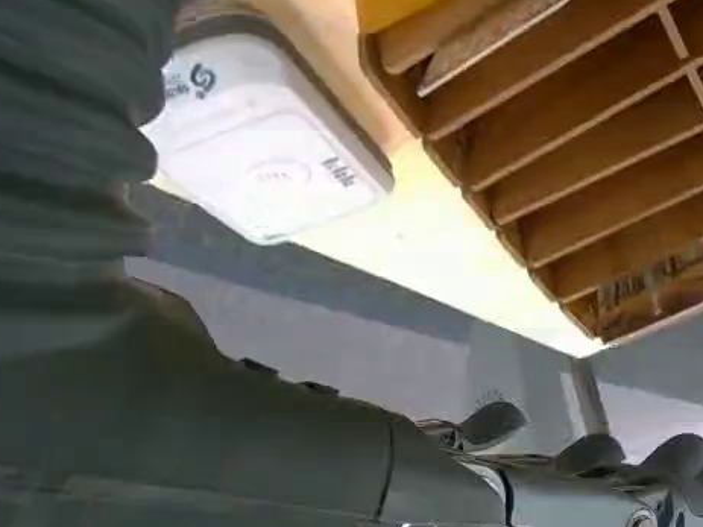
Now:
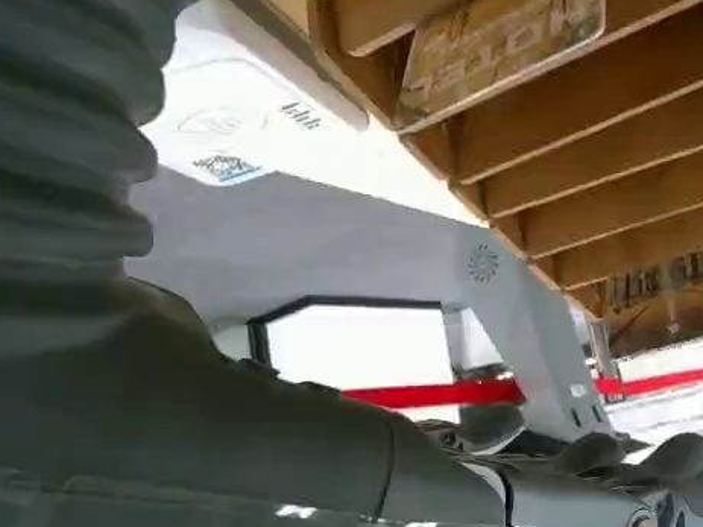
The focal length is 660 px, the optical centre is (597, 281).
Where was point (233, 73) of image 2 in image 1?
[288, 125]
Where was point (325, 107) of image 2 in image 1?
[359, 162]
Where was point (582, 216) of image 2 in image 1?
[573, 224]
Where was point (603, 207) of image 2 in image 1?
[590, 215]
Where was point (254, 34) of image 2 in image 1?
[308, 92]
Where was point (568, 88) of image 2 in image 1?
[555, 104]
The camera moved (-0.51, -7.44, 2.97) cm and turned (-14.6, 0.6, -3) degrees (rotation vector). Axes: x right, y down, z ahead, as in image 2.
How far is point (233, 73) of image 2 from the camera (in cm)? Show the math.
Match in image 1: (288, 125)
Lens distortion: small
With the camera's turn undone = (288, 125) rotated by (14.6, -0.6, 3) degrees = (261, -89)
Parallax in y = -89 - 73 = -162 px
Pixels from centre = -89 - 281 = -370 px
Depth = (focal length * move down - pixels from centre * move ahead) / parallax = (660 * (-7.44) - (-370) * 2.97) / (-162) = (-4910.4 - (-1098.9)) / (-162) = -3811.5 / (-162) = 23.5 cm
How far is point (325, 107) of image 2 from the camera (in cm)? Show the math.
Match in image 1: (359, 162)
Lens distortion: small
With the camera's turn undone = (359, 162) rotated by (14.6, -0.6, 3) degrees = (342, -39)
Parallax in y = -39 - 107 = -146 px
Pixels from centre = -39 - 281 = -320 px
Depth = (focal length * move down - pixels from centre * move ahead) / parallax = (660 * (-7.44) - (-320) * 2.97) / (-146) = (-4910.4 - (-950.4)) / (-146) = -3960 / (-146) = 27.1 cm
